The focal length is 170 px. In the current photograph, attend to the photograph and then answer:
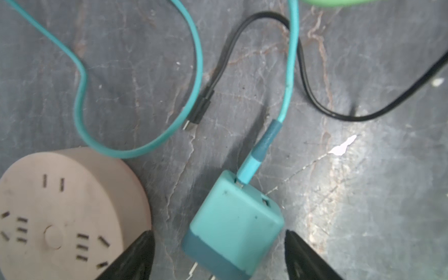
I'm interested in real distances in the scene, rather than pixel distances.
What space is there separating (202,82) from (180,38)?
31 mm

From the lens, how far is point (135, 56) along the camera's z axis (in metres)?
0.12

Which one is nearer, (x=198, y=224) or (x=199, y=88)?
(x=198, y=224)

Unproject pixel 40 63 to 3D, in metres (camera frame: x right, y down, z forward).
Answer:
(-0.144, -0.056, 0.130)

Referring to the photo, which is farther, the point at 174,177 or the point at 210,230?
the point at 174,177

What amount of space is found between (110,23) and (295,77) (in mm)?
132

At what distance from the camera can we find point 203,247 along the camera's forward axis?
0.09 m

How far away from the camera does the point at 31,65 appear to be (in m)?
0.13

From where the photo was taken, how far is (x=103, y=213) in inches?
3.72

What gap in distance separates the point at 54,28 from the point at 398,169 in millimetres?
248

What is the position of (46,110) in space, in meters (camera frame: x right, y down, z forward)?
(-0.141, -0.022, 0.131)

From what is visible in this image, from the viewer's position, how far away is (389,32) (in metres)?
0.10

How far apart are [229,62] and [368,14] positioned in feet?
0.26

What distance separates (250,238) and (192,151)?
0.06 meters

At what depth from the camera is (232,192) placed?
0.09 metres

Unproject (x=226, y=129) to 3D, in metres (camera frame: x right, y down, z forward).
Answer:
(0.002, -0.006, 0.111)

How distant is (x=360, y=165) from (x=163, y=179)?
0.12 m

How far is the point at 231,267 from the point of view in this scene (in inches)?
3.42

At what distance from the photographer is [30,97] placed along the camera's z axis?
0.13 meters

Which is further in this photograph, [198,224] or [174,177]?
[174,177]

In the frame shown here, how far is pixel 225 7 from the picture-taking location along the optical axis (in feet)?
0.35
